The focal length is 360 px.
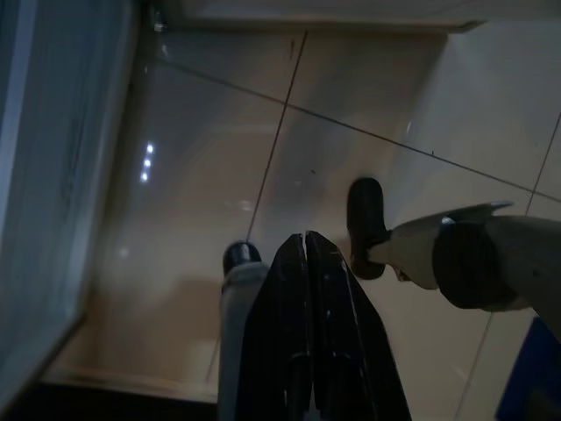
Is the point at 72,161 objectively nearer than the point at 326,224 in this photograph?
Yes

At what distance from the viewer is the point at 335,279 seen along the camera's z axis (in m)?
0.079

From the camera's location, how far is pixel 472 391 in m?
0.846

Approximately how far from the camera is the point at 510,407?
34.59 inches

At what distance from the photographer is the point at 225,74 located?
62.0cm

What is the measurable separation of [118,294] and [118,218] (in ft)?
0.456

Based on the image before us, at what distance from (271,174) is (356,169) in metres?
0.166

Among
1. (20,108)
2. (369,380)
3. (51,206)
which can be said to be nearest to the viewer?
(369,380)

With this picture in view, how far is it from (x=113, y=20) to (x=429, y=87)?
0.558 meters

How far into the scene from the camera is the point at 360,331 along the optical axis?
6.9cm

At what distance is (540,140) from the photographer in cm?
76.4

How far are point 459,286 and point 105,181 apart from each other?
1.687 feet

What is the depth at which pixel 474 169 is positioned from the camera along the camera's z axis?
29.24 inches

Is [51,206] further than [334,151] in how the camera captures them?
No

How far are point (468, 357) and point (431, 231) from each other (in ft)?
1.919

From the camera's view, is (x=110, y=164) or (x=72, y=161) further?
(x=110, y=164)

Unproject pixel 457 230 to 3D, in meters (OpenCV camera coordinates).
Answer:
(0.178, 0.022, 0.365)

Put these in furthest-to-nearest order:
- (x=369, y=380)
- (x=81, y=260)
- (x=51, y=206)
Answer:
(x=81, y=260)
(x=51, y=206)
(x=369, y=380)

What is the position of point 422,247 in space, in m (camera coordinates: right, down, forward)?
(0.166, 0.047, 0.427)

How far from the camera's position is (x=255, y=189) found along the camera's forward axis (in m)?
0.662

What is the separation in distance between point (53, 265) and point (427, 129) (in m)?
0.678

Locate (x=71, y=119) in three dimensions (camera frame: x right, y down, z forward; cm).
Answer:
(-26.0, -10.9, 43.6)

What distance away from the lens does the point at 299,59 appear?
640mm
